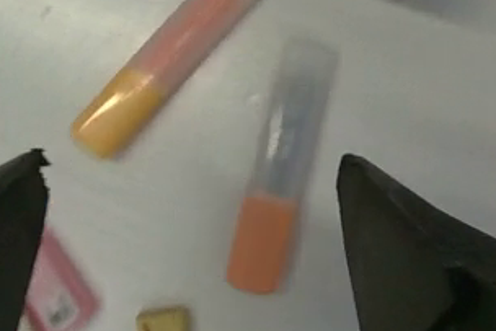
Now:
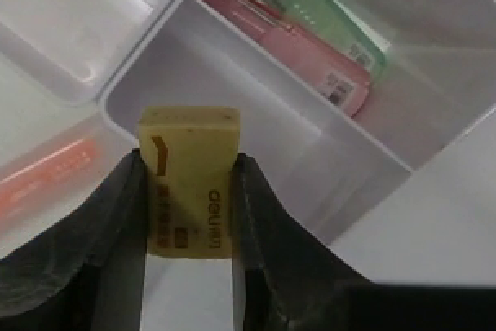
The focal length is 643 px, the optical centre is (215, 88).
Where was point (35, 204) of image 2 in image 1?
[197, 52]
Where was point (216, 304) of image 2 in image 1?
[395, 110]
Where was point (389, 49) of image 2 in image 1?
out of view
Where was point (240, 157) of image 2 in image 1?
on the gripper
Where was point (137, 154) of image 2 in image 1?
on the gripper
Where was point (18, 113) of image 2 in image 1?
out of view
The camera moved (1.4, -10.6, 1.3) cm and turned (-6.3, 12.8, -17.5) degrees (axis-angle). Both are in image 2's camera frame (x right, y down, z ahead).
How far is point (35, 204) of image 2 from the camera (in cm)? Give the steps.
Match in image 1: (197, 52)
Lens distortion: small
With the camera's turn undone = (197, 52) rotated by (6.3, -12.8, 17.5) degrees = (74, -47)
Disparity in y = -47 − 204 = -251 px
Pixels from centre = -47 − 88 = -135 px
Depth = (focal length × move down − pixels from centre × move ahead) ÷ disparity = (643 × (-10.6) − (-135) × 1.3) ÷ (-251) = (-6815.8 − (-175.5)) ÷ (-251) = -6640.3 ÷ (-251) = 26.5 cm
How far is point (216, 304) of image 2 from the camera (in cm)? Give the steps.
Match in image 1: (395, 110)
Lens distortion: small
With the camera's turn undone = (395, 110) rotated by (6.3, -12.8, 17.5) degrees = (245, 70)
Disparity in y = 70 − 304 = -234 px
Pixels from centre = 70 − 88 = -18 px
Depth = (focal length × move down − pixels from centre × move ahead) ÷ disparity = (643 × (-10.6) − (-18) × 1.3) ÷ (-234) = (-6815.8 − (-23.4)) ÷ (-234) = -6792.4 ÷ (-234) = 29.0 cm
